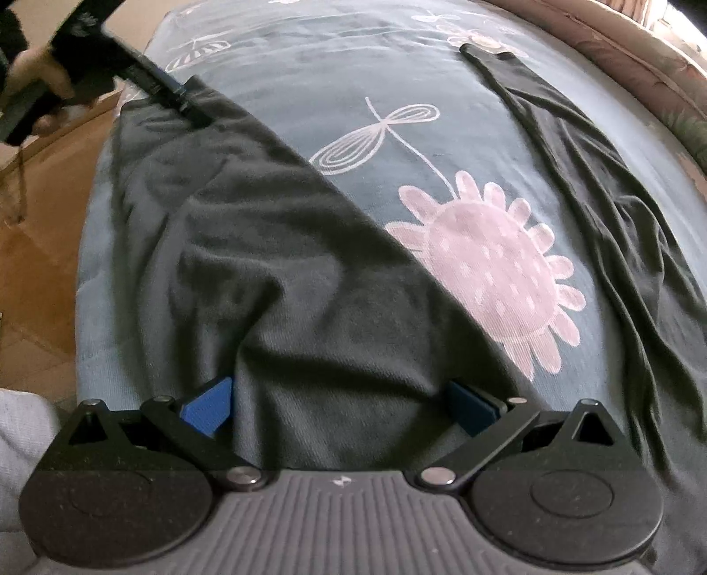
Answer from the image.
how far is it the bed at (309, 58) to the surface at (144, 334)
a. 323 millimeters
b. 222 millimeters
a. 323 millimeters
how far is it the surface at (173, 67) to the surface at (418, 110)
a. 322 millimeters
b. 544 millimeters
a. 322 millimeters
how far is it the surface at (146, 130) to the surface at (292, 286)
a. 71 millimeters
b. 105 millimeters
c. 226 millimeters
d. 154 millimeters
c. 226 millimeters
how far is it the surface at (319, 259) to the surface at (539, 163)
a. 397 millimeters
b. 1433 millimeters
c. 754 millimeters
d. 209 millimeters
d. 209 millimeters
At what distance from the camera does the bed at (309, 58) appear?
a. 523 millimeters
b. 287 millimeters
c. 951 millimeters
b. 287 millimeters
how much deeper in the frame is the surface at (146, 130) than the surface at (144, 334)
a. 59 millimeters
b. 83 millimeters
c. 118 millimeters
b. 83 millimeters
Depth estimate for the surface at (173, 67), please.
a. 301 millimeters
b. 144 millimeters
a. 301 millimeters
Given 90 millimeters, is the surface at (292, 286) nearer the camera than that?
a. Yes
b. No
b. No
